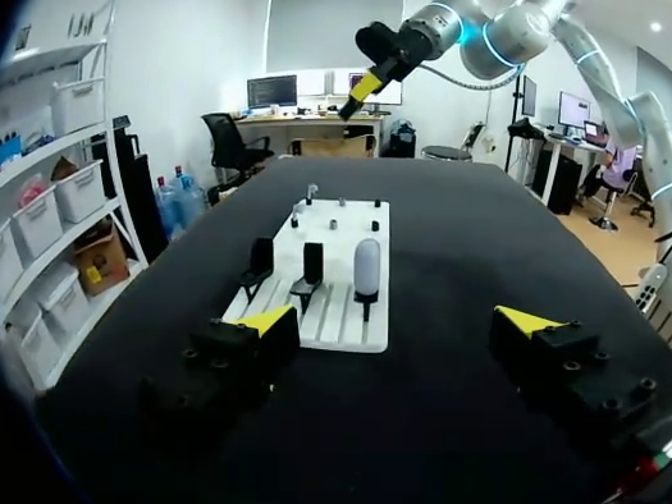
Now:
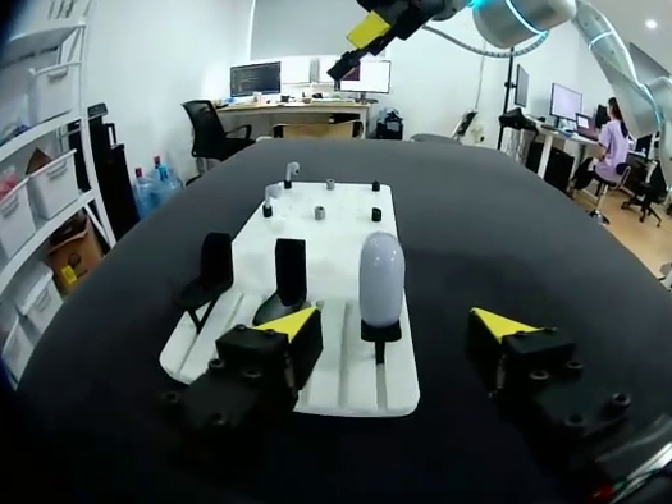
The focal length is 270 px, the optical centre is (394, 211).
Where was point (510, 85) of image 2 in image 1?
[518, 95]
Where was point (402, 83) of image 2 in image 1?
[414, 95]
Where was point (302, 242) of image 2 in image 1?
[321, 244]
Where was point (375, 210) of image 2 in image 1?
[374, 222]
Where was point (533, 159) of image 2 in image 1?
[542, 167]
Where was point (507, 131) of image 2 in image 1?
[516, 140]
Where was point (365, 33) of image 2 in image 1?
[363, 89]
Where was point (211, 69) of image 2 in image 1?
[228, 81]
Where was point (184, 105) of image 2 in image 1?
[204, 117]
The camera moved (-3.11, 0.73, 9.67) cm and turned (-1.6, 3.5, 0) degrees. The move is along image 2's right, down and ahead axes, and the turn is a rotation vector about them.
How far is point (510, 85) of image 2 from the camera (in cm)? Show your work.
Match in image 1: (518, 95)
Lens distortion: too large to triangulate
Depth by eye ~ 203.5 cm
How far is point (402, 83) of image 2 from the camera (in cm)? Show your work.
Match in image 1: (414, 95)
Lens distortion: too large to triangulate
Depth by eye ~ 251.1 cm
